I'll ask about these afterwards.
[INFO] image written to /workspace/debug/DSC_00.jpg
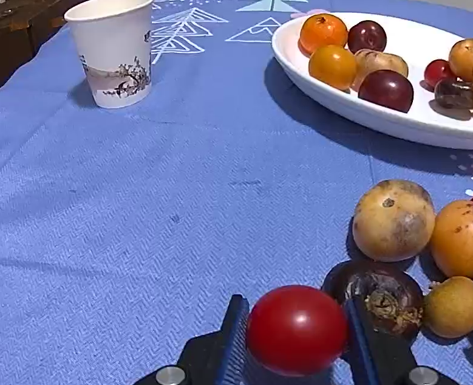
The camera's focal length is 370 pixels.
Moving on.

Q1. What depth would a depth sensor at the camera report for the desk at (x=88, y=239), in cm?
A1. 19.2

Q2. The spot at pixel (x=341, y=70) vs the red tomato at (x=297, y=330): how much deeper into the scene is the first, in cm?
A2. 16.5

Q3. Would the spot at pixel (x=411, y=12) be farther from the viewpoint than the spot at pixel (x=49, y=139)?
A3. Yes.

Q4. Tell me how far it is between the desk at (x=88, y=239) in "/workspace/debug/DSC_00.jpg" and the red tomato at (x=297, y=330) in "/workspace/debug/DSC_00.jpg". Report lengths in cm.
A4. 13.6

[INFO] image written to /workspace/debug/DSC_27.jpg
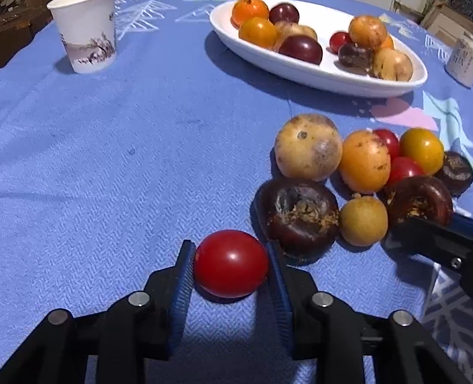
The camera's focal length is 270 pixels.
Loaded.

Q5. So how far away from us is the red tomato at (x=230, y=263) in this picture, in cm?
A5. 10.3

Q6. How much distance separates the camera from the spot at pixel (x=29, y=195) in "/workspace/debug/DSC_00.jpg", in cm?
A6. 21.5

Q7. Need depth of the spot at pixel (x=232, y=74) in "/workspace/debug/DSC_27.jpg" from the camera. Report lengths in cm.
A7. 23.5

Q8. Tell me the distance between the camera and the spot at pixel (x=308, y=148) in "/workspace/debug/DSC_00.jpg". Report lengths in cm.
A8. 24.5

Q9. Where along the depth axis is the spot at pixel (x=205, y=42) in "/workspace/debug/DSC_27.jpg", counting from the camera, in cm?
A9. 27.8

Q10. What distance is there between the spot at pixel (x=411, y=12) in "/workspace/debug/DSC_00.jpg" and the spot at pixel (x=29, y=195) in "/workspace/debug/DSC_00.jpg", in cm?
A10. 58.3

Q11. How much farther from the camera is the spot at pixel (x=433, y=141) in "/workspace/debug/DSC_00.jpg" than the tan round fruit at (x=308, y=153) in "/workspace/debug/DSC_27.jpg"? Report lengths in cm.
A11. 7.4

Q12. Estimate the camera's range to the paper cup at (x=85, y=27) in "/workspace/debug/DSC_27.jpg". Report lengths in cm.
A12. 19.1

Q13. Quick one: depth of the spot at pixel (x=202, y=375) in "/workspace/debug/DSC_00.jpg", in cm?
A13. 8.1

